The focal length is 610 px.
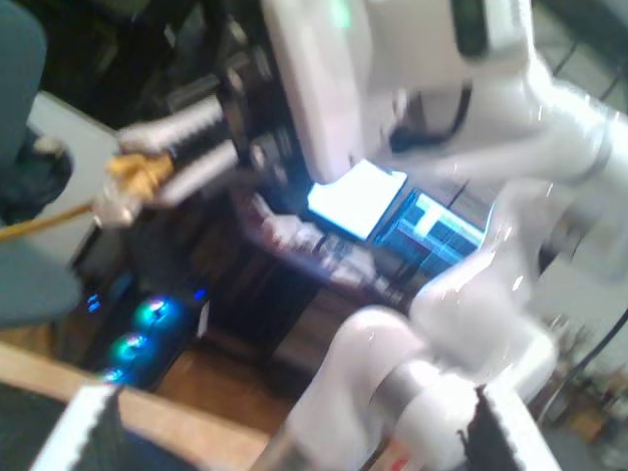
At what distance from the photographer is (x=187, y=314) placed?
79.58 inches

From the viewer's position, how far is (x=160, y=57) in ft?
7.654

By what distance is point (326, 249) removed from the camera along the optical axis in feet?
8.300

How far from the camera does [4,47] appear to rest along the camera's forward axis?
122.4 cm

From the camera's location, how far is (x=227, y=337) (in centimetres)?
304.2

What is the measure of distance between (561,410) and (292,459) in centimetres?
265.3

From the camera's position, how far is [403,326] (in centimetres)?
62.0

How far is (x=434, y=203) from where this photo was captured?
2.726 metres

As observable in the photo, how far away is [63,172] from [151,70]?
685 millimetres

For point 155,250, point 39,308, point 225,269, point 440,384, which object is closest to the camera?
point 440,384

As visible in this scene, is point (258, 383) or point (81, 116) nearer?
point (81, 116)

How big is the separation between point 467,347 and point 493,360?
0.025 meters

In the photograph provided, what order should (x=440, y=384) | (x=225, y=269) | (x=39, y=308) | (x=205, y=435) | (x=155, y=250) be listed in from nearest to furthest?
(x=440, y=384), (x=205, y=435), (x=39, y=308), (x=155, y=250), (x=225, y=269)

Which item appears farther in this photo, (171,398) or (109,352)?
(171,398)

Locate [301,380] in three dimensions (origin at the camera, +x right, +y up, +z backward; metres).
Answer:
(-0.065, -0.747, -3.151)

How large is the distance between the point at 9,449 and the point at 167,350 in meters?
1.551

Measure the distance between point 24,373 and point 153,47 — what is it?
1807 mm

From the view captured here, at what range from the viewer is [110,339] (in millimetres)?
1993

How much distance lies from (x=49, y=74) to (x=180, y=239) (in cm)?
89.9

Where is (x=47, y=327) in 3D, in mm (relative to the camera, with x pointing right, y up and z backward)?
(-929, -320, -2150)

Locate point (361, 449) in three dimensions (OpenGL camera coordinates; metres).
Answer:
(0.048, -0.218, -0.625)

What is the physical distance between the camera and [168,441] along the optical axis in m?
0.807

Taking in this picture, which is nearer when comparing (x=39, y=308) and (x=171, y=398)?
(x=39, y=308)
